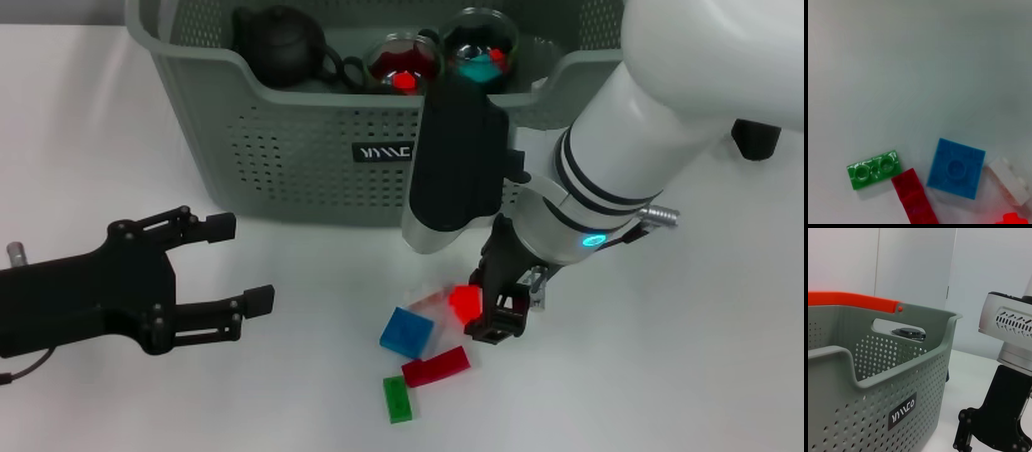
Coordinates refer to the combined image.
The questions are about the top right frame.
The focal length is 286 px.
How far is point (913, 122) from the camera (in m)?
0.198
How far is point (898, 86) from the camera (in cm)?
20.3
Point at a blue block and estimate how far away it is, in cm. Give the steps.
Location: (956, 167)
Endpoints: (932, 161), (980, 175)
Size in pixels = sqrt((980 - 932)^2 + (175 - 161)^2) = 50 px
Actual size: about 3.2 cm
Depth = focal length * actual size / size in pixels = 286 * 3.2 / 50 = 18.3 cm
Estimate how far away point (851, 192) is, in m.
0.182
